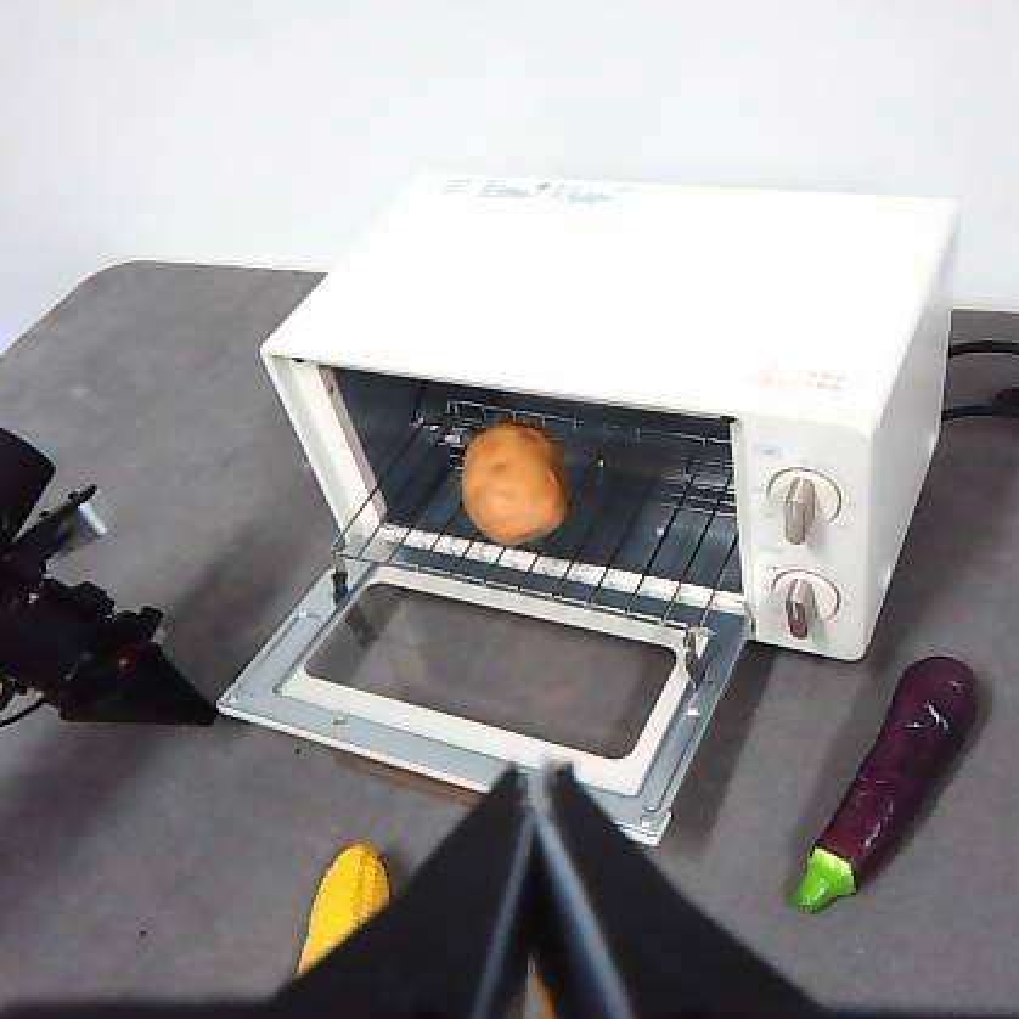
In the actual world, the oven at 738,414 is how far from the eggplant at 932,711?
about 7.7in
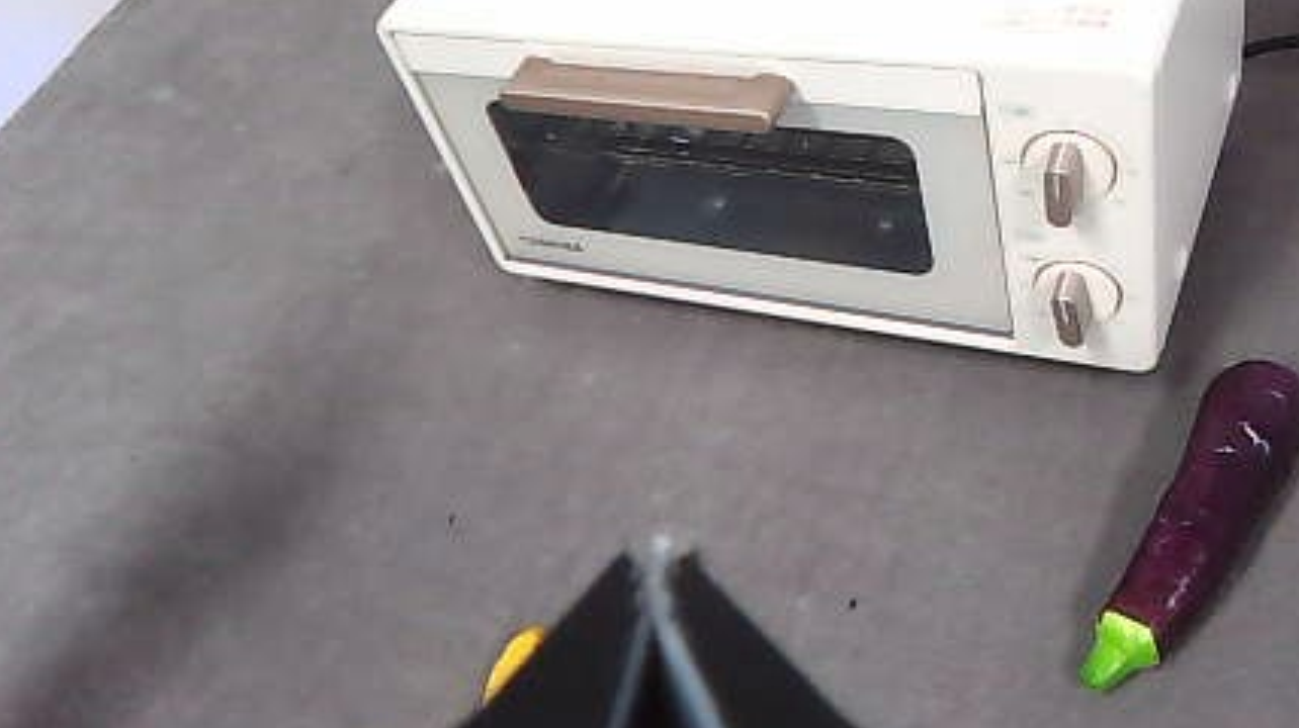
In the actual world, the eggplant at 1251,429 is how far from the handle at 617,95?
about 11.9in
